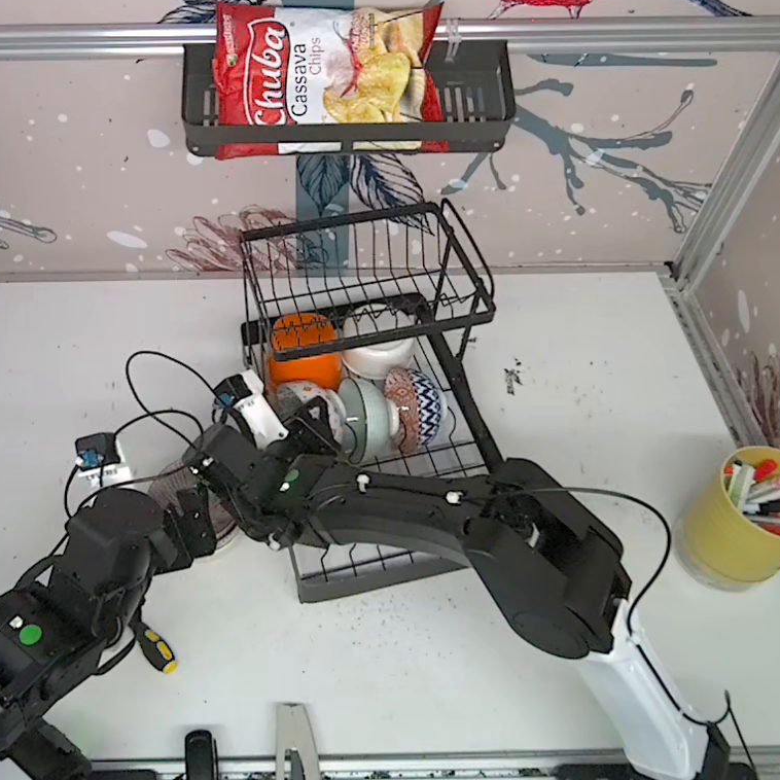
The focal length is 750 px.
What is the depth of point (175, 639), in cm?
86.5
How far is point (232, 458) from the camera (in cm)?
74.4
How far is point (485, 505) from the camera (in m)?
0.566
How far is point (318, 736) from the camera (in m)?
0.797
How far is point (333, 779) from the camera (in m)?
0.780
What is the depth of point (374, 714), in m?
0.810
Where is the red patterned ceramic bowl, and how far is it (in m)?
(418, 403), 0.932 m
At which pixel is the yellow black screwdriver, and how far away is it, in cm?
(152, 645), 83.5 cm
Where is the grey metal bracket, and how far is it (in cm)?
(293, 722), 78.0 cm
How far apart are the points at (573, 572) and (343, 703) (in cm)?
37.6
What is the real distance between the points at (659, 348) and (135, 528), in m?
0.894
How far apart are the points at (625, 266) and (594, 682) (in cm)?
86.7
